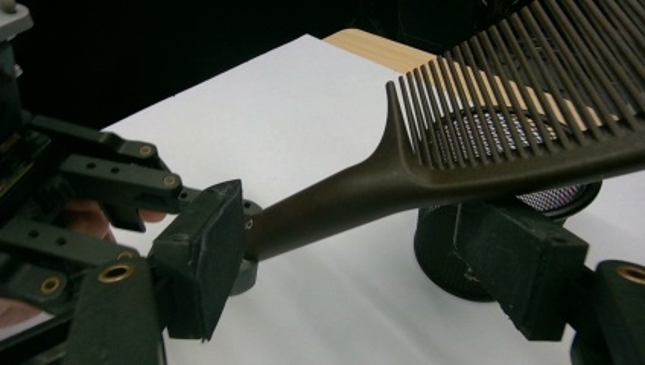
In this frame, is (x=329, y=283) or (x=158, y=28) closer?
(x=329, y=283)

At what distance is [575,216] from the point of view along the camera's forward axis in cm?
25.5

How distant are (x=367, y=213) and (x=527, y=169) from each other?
4.7 centimetres

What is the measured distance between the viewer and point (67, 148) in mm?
152

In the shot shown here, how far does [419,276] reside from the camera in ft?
0.791

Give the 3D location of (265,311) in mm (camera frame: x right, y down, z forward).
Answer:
(-41, 94, 240)

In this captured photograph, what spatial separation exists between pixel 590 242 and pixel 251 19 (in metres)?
1.120

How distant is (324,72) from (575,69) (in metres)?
0.417

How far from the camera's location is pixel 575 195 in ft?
0.527

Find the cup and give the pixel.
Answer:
(487, 130)

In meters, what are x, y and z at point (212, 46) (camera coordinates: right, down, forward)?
(-0.345, -0.427, 1.038)

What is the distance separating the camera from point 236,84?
1.557 ft

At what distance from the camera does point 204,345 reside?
8.99 inches

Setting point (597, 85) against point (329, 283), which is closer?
point (597, 85)

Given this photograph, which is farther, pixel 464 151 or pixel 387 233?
pixel 387 233

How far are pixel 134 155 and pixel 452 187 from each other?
14.1 centimetres

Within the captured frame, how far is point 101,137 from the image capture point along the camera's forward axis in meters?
0.152

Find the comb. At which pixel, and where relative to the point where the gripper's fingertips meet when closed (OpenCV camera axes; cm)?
(457,143), offset (2.3, -1.6, -3.4)

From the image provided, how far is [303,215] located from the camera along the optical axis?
0.113m
